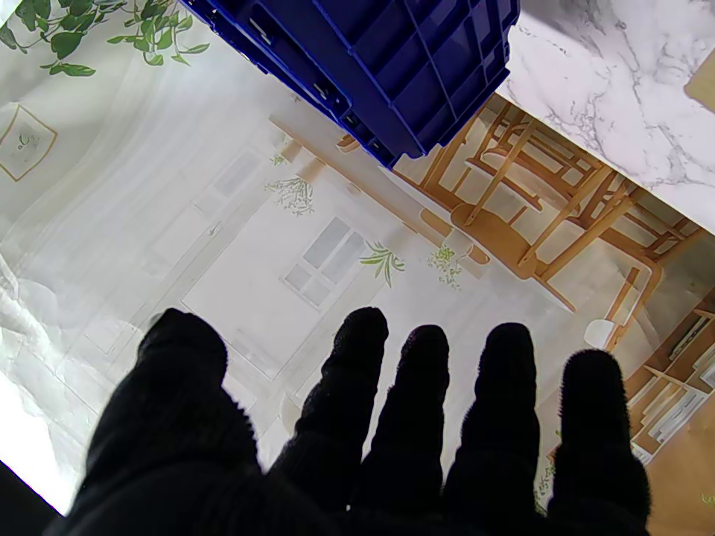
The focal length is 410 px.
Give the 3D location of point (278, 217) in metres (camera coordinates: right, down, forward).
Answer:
(-0.142, -0.091, 0.752)

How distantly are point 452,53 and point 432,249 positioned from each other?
1.645 feet

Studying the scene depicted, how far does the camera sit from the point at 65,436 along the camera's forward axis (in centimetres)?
76.7

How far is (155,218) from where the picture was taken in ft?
2.557

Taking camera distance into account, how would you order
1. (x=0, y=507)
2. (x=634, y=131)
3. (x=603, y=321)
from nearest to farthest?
(x=634, y=131) < (x=603, y=321) < (x=0, y=507)

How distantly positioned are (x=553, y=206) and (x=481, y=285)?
0.586 feet

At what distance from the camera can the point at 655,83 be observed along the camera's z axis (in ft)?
0.824

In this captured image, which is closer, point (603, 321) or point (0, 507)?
point (603, 321)

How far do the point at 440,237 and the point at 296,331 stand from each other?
300 mm

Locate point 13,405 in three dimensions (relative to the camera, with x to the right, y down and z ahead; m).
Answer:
(-0.649, 0.261, 0.790)

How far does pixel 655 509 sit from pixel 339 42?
30.98 inches

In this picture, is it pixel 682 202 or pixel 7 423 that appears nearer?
pixel 682 202

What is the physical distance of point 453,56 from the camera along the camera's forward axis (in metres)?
0.221

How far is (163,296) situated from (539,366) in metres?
0.676

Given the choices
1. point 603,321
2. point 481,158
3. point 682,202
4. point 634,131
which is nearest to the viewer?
point 634,131

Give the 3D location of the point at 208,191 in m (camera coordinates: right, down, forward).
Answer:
(-0.274, -0.140, 0.779)

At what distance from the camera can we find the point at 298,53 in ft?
0.555

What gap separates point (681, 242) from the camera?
0.605 meters

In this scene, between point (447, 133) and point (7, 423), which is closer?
point (447, 133)

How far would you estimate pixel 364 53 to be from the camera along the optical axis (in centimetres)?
17.8

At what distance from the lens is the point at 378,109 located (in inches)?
8.38

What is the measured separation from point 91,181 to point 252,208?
317mm

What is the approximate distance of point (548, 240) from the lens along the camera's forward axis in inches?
26.87
